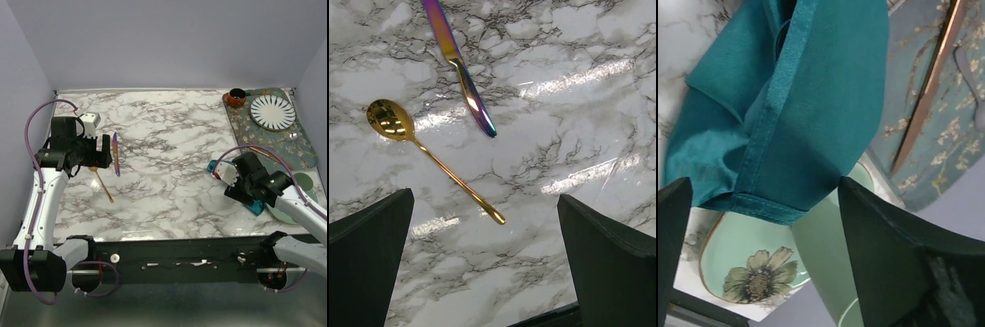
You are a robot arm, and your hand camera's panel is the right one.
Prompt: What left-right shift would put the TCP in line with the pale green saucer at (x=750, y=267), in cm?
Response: Left: 2.1 cm

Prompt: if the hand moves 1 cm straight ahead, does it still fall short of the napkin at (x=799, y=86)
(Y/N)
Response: Y

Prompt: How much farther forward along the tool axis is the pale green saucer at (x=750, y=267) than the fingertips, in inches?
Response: Approx. 1.2 in

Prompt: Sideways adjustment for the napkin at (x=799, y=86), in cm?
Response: Right: 1.6 cm

